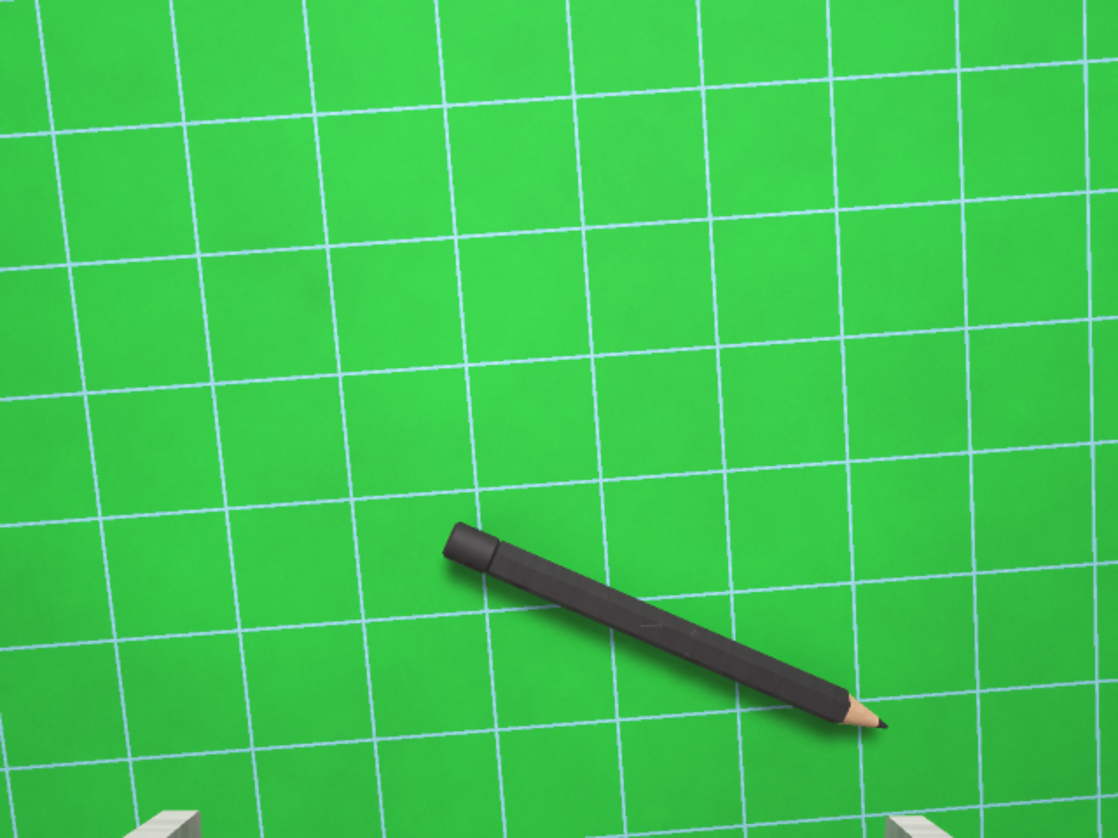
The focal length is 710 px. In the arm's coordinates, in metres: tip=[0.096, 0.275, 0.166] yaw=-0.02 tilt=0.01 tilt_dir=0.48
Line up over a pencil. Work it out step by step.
Pencil: pixel (655, 627)
Where the gripper would land: (545, 614)
Offset right in the image ≈ 0.031 m
Offset up in the image ≈ 0.001 m
Image right, in the arm's axes = (cos(yaw), sin(yaw)) = (cos(-0.02), sin(-0.02)) = (1.000, -0.020)
Image up, in the arm's axes = (-sin(yaw), cos(yaw)) = (0.020, 1.000)
Move = offset right × image right + offset up × image up = 0.031 × (1.000, -0.020) + 0.001 × (0.020, 1.000) = (0.031, 0.000) m
Goal = tip + move = (0.096, 0.275) + (0.031, 0.000) = (0.127, 0.275) m
Distance to move = √(0.031² + 0.000²) = 0.031 m
Already lined up (within 0.02 m)? 0.031 ≥ 0.02, so no
